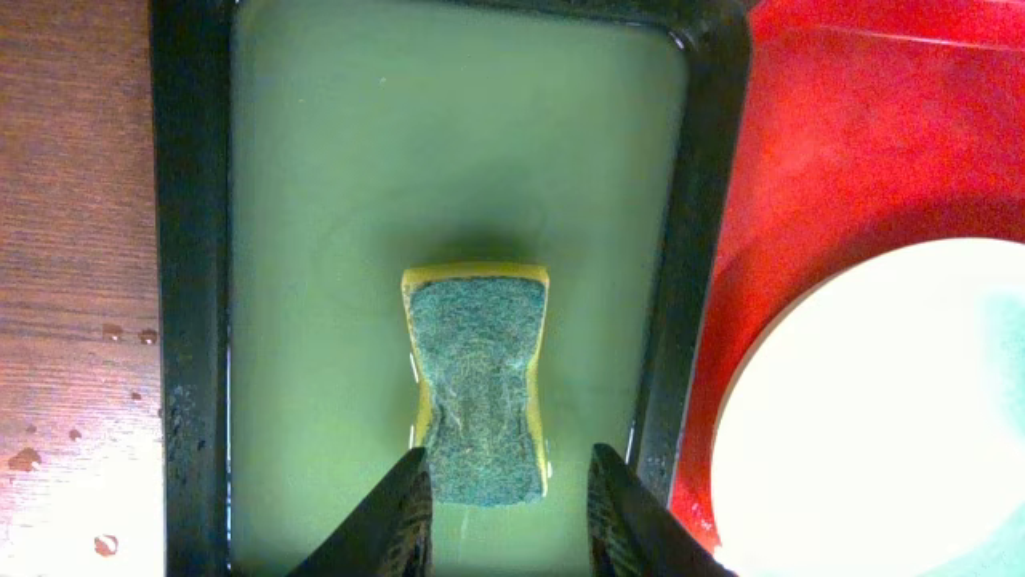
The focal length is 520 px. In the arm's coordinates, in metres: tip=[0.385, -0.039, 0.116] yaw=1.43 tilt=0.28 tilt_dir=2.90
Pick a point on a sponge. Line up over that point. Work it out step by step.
Sponge: at (474, 302)
Going straight down, the gripper lands at: (506, 332)
Error right in the picture ≈ -0.012 m
Error up in the picture ≈ 0.011 m
Picture right, in the arm's axes = (cos(yaw), sin(yaw)) = (cos(1.43), sin(1.43)) = (0.140, 0.990)
Picture up, in the arm's axes = (-sin(yaw), cos(yaw)) = (-0.990, 0.140)
Move = error right × picture right + error up × picture up = -0.012 × (0.140, 0.990) + 0.011 × (-0.990, 0.140) = (-0.013, -0.010) m
Goal = tip + move = (0.385, -0.039) + (-0.013, -0.010) = (0.372, -0.049) m
Distance to move = √((-0.013)² + (-0.010)²) = 0.016 m
Lined up before moving (within 0.02 m)? 0.016 < 0.02, so yes
